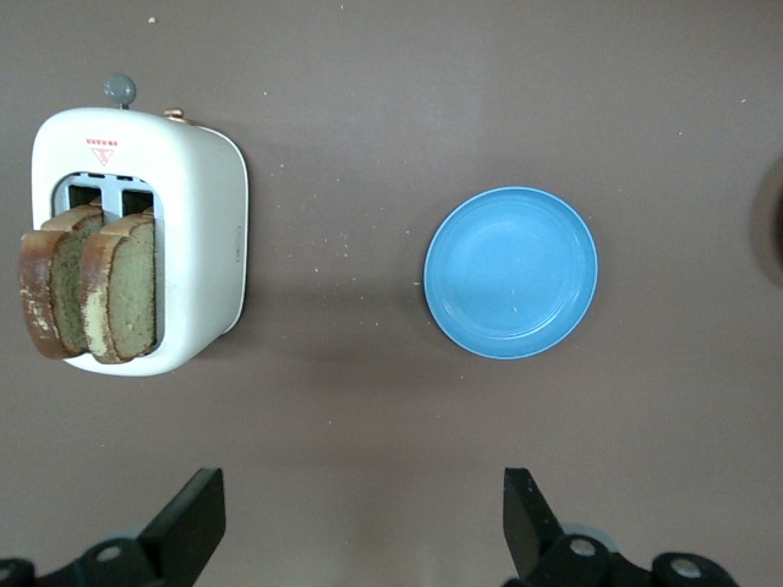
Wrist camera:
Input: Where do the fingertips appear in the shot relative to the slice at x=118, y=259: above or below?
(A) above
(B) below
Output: B
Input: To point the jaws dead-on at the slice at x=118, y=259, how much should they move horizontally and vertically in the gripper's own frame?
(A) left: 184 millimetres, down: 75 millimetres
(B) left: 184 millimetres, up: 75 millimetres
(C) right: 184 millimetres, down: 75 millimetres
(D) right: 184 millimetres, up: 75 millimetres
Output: B
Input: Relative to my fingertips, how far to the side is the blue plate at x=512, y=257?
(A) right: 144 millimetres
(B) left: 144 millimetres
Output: A
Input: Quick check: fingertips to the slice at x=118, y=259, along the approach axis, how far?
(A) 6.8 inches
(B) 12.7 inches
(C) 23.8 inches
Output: A
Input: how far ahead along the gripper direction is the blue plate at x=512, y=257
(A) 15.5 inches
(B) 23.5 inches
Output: A
